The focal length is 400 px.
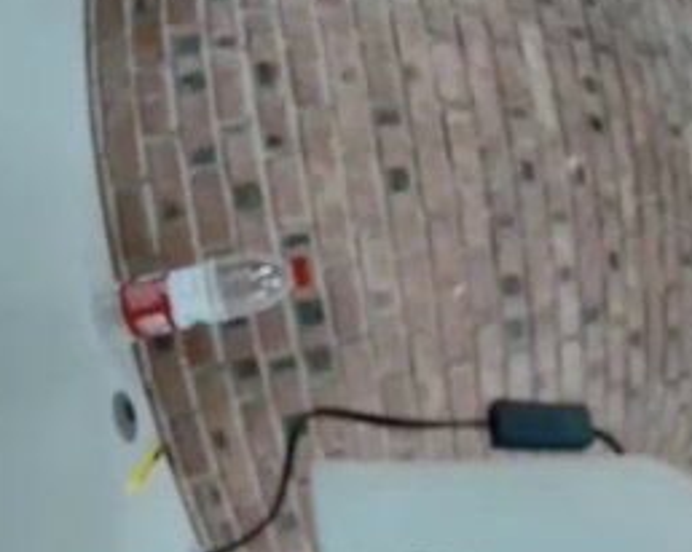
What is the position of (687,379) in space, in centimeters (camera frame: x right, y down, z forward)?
(79.0, 20.2, 73.4)

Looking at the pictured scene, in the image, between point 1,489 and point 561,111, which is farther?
point 561,111

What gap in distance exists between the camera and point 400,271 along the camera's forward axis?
637 mm

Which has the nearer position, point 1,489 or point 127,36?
point 1,489

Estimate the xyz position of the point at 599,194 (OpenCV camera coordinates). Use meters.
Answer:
(0.468, -0.171, 0.691)

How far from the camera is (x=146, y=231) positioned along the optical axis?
57.9 centimetres

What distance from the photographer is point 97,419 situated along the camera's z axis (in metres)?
0.323

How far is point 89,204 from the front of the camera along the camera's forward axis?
1.356ft

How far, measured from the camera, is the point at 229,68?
0.597 m

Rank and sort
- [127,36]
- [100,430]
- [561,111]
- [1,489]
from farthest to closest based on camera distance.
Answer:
[561,111] → [127,36] → [100,430] → [1,489]

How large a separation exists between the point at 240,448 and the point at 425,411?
31.5 cm

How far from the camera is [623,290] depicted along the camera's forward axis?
70.1cm

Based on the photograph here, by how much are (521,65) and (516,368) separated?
541 millimetres

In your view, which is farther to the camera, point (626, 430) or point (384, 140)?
point (626, 430)

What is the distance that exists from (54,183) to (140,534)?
34.8 centimetres

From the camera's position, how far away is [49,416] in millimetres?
255

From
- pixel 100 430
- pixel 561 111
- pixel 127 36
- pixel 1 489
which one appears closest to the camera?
pixel 1 489

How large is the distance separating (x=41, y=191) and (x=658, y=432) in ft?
3.734

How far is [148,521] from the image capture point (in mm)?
350

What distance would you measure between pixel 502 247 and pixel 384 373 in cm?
29.2

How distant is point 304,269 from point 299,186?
0.787ft

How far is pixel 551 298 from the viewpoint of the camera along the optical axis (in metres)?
0.676

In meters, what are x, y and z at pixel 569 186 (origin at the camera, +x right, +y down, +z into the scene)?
(0.398, -0.176, 0.682)
